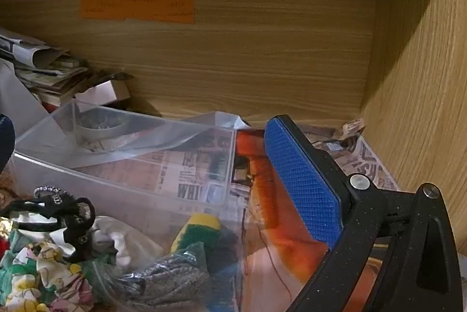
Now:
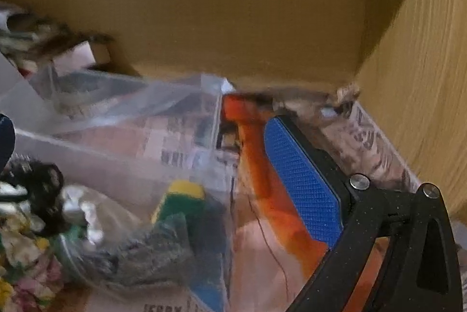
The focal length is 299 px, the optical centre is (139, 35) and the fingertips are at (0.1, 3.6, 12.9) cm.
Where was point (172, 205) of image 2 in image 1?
[191, 235]
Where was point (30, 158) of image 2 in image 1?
[59, 191]
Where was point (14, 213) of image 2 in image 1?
[45, 240]
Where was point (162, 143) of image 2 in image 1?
[178, 177]
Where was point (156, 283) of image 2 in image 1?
[177, 303]
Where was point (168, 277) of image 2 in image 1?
[187, 297]
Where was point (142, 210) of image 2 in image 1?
[161, 239]
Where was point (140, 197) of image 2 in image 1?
[159, 227]
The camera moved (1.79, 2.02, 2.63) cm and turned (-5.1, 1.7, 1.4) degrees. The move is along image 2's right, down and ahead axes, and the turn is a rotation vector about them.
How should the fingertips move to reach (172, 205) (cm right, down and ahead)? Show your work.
In image 1: (191, 235)
Lens distortion: too large to triangulate
Estimated depth ≈ 20.7 cm
Right of the camera ≈ 2.6 cm
Down from the camera ≈ 13.4 cm
Offset = (right, down, depth) - fingertips = (2.6, 13.4, 20.7) - (0.1, 3.6, 12.9) = (2.5, 9.8, 7.8) cm
Would closing now pinch that exact spot? no
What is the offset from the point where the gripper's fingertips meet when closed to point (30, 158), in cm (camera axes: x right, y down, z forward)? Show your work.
In image 1: (59, 191)
Lens distortion: too large to triangulate
Estimated depth ≈ 28.3 cm
Right of the camera ≈ -11.6 cm
Down from the camera ≈ 13.1 cm
Offset = (right, down, depth) - fingertips = (-11.6, 13.1, 28.3) - (0.1, 3.6, 12.9) = (-11.7, 9.5, 15.4) cm
Would closing now pinch that exact spot? no
